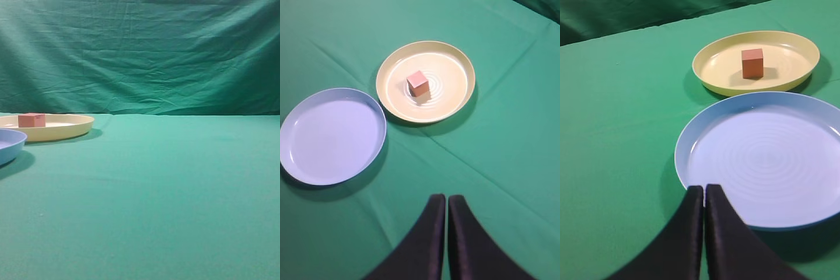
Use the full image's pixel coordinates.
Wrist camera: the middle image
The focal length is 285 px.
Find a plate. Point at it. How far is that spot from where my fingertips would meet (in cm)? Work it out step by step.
Where the fingertips would meet: pixel (443, 189), depth ≈ 12.1 cm
Plate: pixel (457, 75), depth ≈ 55.9 cm
Forward = object depth − fingertip depth = 55.9 − 12.1 = 43.8 cm
Right of the fingertips ≈ 2.2 cm
Down from the fingertips ≈ -13.1 cm
Total distance = √(forward² + right² + down²) = √(43.8² + 2.2² + (-13.1)²) = 45.8 cm
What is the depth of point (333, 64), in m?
0.598
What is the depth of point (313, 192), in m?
0.476
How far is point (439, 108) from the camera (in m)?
0.528
